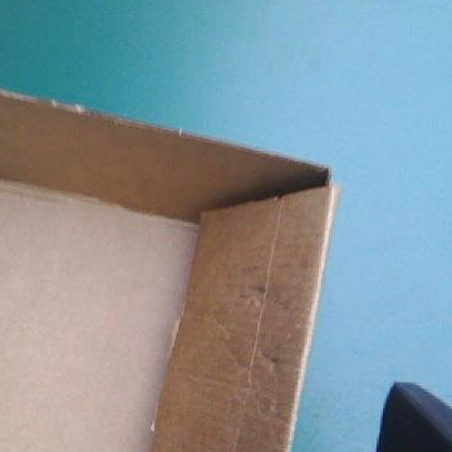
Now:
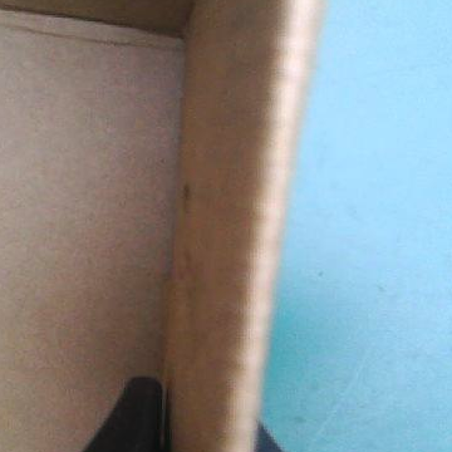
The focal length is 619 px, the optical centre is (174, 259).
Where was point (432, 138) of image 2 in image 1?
[376, 281]
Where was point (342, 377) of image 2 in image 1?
[339, 392]
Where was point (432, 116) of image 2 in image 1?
[375, 271]
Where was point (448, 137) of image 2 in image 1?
[384, 281]
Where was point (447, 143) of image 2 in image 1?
[383, 284]
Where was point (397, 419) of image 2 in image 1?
[368, 416]
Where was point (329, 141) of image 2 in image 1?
[329, 280]
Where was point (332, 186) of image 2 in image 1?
[331, 300]
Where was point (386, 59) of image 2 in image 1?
[353, 247]
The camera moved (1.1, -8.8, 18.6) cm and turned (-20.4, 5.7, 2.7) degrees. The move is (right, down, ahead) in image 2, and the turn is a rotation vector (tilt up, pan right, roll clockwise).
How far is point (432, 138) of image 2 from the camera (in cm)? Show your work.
Match in image 1: (376, 281)
Lens distortion: small
Corrected for the turn = (376, 281) rotated by (20.4, -5.7, -2.7) degrees = (314, 47)
Shift in x = 314 - 432 = -118 px
Pixels from centre = 314 - 174 = 140 px
Depth = (focal length * move right - pixels from centre * move ahead) / shift = (619 * 1.1 - 140 * 18.6) / (-118) = (680.9 - 2604) / (-118) = -1923.1 / (-118) = 16.3 cm
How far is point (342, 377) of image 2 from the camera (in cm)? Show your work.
Match in image 1: (339, 392)
Lens distortion: small
Corrected for the turn = (339, 392) rotated by (20.4, -5.7, -2.7) degrees = (273, 162)
Shift in y = 162 - 377 = -215 px
Pixels from centre = 162 - 259 = -97 px
Depth = (focal length * move down - pixels from centre * move ahead) / shift = (619 * (-8.8) - (-97) * 18.6) / (-215) = (-5447.2 - (-1804.2)) / (-215) = -3643 / (-215) = 16.9 cm
